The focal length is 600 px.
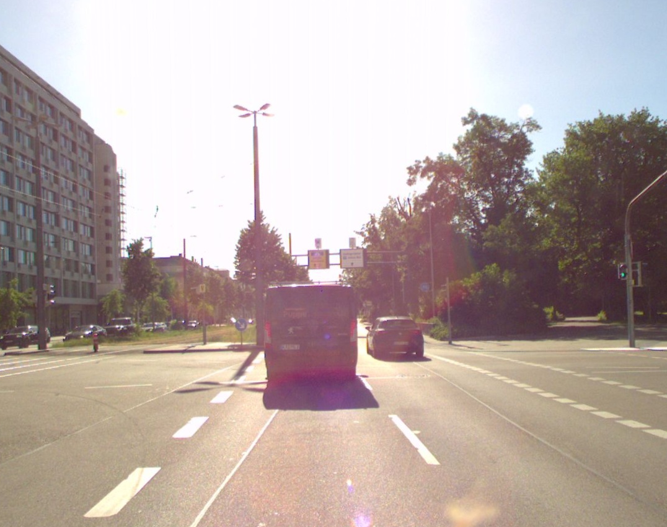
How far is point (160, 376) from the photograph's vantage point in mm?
14436

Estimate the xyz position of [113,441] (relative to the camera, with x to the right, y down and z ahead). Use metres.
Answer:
(-2.63, 2.11, 6.99)

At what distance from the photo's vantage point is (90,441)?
7.09 m

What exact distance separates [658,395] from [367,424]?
5.38 m

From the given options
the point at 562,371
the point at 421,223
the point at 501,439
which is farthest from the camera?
the point at 421,223

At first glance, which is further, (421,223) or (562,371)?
(421,223)

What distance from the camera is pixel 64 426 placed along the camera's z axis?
26.2 ft

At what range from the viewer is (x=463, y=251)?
4220 centimetres

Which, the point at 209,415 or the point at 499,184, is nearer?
the point at 209,415

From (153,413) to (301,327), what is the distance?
4.10m

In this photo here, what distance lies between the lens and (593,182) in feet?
169

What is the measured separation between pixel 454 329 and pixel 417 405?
2539cm

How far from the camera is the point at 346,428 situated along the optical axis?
25.3 ft

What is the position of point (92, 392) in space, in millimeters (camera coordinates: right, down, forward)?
(-4753, 2524, 11572)

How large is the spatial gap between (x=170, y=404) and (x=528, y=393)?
20.6 ft

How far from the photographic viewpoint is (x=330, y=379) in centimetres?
1337

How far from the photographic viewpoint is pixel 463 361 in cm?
1753

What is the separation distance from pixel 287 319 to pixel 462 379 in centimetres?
394

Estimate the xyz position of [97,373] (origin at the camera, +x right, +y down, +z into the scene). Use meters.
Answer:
(-6.35, 2.96, 15.86)

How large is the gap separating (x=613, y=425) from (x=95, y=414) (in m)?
7.41

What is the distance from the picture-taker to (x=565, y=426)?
760 centimetres

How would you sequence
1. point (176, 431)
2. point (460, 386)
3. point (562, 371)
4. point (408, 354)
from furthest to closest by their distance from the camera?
point (408, 354)
point (562, 371)
point (460, 386)
point (176, 431)
